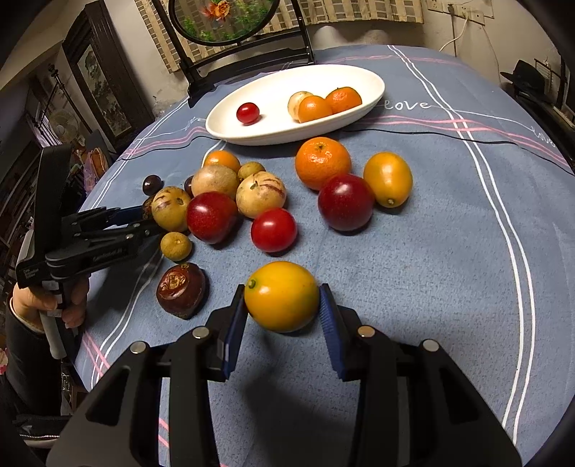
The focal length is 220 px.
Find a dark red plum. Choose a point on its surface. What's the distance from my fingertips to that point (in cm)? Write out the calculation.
Where the fingertips would meet: pixel (286, 295), depth ≈ 12.9 cm
Dark red plum: pixel (346, 201), depth ≈ 12.9 cm
Forward = object depth − fingertip depth = 12.9 − 12.9 = 0.0 cm
Right of the fingertips ≈ 3.6 cm
Down from the fingertips ≈ -5.6 cm
Straight-line distance = √(forward² + right² + down²) = √(0.0² + 3.6² + (-5.6)²) = 6.7 cm
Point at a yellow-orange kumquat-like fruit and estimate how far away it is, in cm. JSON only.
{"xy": [282, 296], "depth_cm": 9.7}
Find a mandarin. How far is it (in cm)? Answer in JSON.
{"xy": [322, 162], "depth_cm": 15.4}
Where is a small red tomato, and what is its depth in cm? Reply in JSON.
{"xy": [248, 112], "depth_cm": 26.3}
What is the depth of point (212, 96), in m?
0.459
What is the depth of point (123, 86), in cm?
97.3
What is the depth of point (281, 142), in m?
0.211
